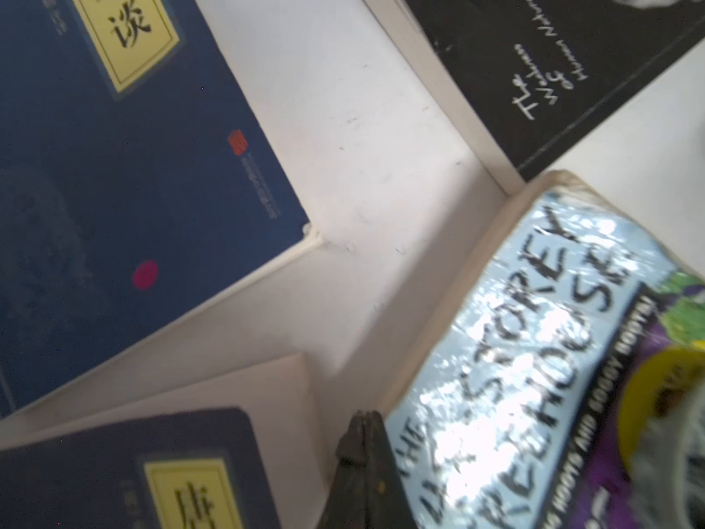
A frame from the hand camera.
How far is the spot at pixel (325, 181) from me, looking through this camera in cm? 12.5 centimeters from the camera.
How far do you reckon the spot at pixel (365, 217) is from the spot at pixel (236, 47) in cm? ~8.9 centimeters
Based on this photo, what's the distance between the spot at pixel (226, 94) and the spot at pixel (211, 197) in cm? That's roughly 3.3 centimeters.
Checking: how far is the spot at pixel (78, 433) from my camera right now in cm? The camera is 9.2 centimeters from the spot at pixel (78, 433).
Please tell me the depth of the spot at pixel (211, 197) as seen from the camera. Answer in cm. 10.5 centimeters or so.
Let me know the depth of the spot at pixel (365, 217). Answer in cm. 12.4 centimeters, roughly.
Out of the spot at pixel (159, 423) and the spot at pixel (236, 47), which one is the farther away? the spot at pixel (236, 47)
